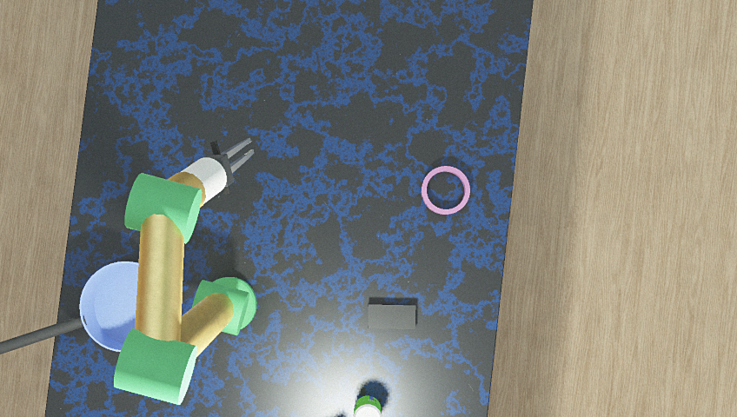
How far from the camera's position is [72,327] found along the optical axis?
6.824 ft

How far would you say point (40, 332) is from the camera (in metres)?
2.069

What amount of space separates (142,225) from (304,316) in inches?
26.46

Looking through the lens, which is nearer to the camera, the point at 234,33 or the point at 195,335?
the point at 195,335

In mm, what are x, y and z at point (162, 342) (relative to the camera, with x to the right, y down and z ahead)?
(-272, 177, 1464)

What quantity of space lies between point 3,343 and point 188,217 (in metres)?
0.695

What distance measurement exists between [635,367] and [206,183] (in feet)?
5.033

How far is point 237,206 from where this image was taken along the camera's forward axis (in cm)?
218.8

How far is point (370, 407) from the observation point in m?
2.039

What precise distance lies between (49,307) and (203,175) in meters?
1.311

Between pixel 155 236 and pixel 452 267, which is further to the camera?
pixel 452 267

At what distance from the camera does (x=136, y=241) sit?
2.184 meters

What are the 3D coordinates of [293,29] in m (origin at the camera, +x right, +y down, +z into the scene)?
(-0.149, -0.355, 2.204)

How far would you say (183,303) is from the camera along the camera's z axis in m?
2.179

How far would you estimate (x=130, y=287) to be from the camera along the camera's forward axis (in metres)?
2.176

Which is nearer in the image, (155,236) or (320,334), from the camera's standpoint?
(155,236)

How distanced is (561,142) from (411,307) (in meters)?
0.867

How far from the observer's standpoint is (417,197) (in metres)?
2.190

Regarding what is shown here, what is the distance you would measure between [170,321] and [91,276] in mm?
650

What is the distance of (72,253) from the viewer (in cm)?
218.3

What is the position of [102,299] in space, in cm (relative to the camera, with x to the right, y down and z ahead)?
(-52.1, 17.8, 217.5)
